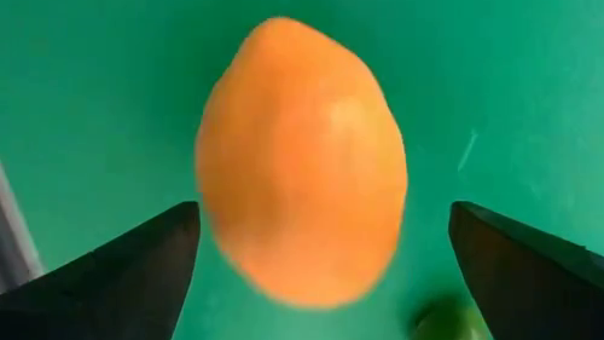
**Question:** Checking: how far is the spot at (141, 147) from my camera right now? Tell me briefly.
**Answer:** That's 140 mm.

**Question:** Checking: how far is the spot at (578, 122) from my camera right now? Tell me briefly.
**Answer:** That's 142 mm.

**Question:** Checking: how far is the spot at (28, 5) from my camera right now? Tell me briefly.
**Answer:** That's 121 mm.

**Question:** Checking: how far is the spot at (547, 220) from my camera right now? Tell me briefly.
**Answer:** That's 157 mm.

